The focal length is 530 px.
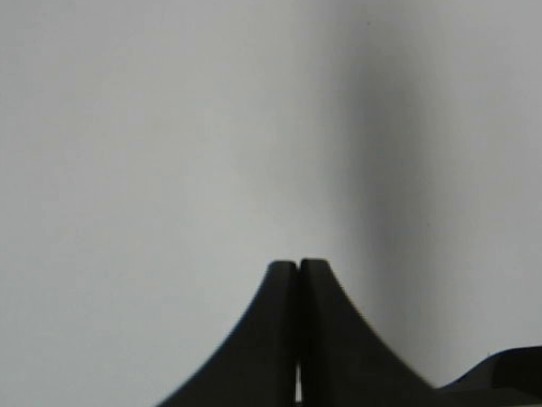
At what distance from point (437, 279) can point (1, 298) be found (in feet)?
1.02

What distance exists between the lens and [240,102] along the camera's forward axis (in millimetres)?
365

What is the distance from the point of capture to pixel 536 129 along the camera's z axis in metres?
0.35

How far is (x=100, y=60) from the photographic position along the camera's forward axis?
1.216 feet

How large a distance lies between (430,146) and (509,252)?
9.1cm

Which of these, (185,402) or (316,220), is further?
(316,220)

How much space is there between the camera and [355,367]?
77 mm

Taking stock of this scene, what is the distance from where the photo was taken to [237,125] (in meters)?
0.37

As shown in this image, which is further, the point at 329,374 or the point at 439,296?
the point at 439,296

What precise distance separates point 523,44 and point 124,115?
0.904ft

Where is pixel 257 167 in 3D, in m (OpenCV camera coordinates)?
(-0.009, -0.025, 0.370)

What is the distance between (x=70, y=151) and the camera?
381 millimetres

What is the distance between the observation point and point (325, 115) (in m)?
0.36

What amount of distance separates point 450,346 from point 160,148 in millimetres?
245

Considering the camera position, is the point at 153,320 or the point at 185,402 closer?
the point at 185,402

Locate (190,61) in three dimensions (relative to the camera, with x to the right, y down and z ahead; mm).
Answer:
(-56, -99, 365)

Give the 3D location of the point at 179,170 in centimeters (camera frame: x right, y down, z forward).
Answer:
(-6.4, -2.3, 37.5)

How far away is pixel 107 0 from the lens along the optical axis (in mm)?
364

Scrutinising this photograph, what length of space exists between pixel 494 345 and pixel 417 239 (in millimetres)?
90

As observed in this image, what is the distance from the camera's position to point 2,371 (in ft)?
1.34

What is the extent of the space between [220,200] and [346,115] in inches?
4.21
